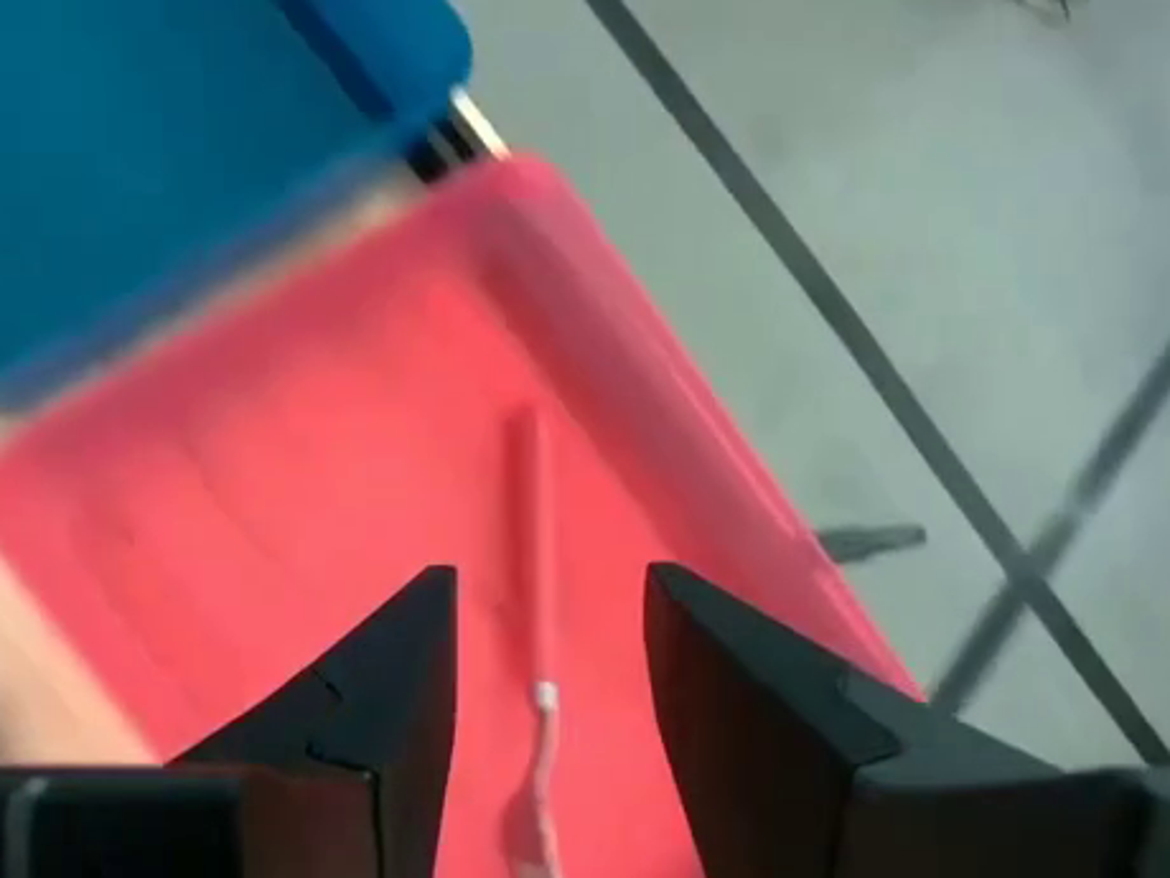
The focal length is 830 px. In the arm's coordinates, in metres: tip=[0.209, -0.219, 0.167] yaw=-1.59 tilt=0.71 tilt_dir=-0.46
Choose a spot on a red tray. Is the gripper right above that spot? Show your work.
Red tray: pixel (436, 500)
Going straight down, the gripper lands at: (335, 643)
Offset right in the image ≈ 0.032 m
Offset up in the image ≈ 0.049 m
Image right, in the arm's axes = (cos(yaw), sin(yaw)) = (cos(-1.59), sin(-1.59)) = (-0.019, -1.000)
Image up, in the arm's axes = (-sin(yaw), cos(yaw)) = (1.000, -0.019)
Move = offset right × image right + offset up × image up = 0.032 × (-0.019, -1.000) + 0.049 × (1.000, -0.019) = (0.048, -0.033) m
Target = tip + move = (0.209, -0.219) + (0.048, -0.033) = (0.257, -0.252) m
Distance to move = √(0.048² + (-0.033)²) = 0.058 m
Lined up (within 0.02 m)? 0.058 ≥ 0.02, so no
